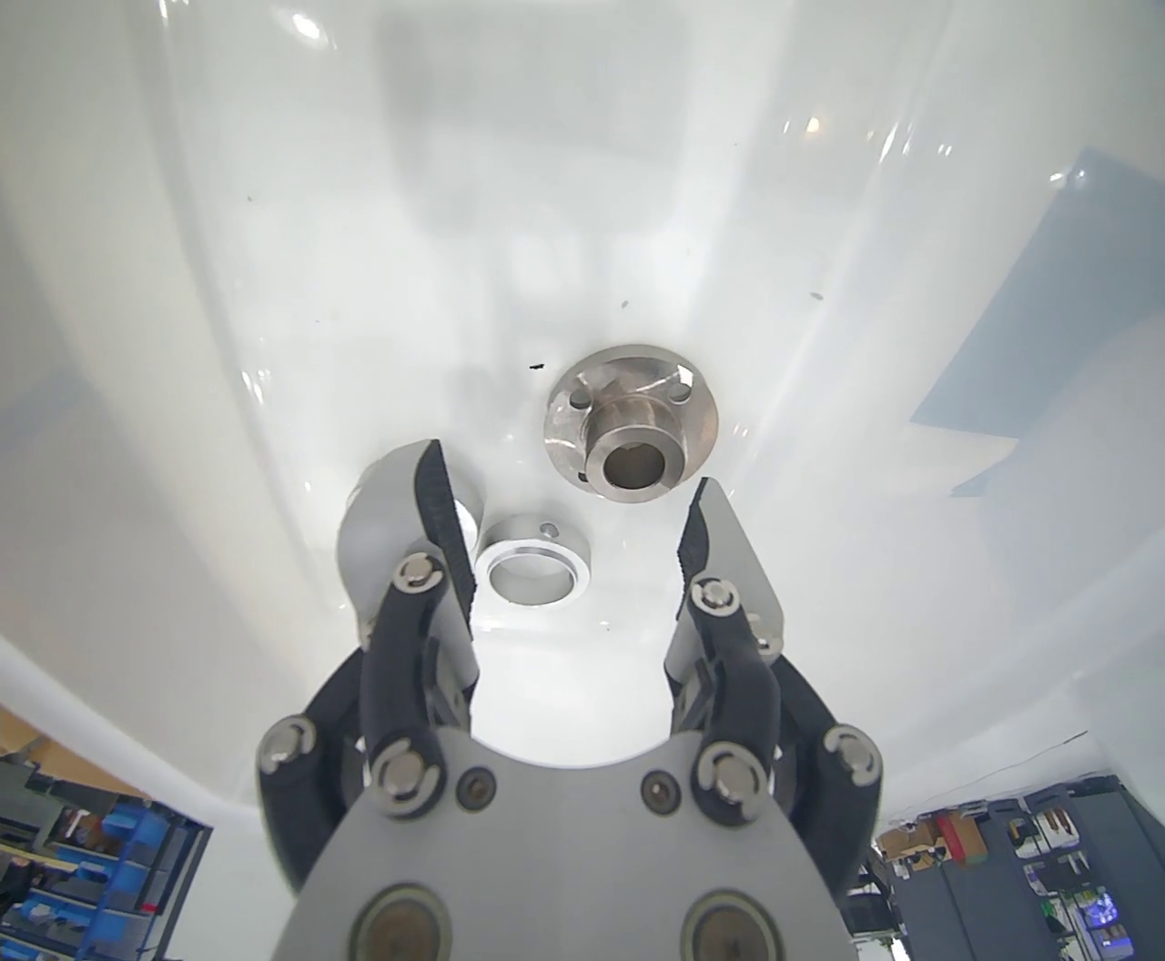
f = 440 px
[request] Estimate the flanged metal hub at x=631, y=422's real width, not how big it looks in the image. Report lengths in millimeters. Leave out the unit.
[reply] 55
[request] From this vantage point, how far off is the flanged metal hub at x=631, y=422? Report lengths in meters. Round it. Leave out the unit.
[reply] 0.12
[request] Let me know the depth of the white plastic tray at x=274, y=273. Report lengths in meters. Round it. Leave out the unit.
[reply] 0.12
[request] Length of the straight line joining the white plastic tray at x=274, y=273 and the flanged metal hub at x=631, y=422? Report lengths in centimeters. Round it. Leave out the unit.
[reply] 11
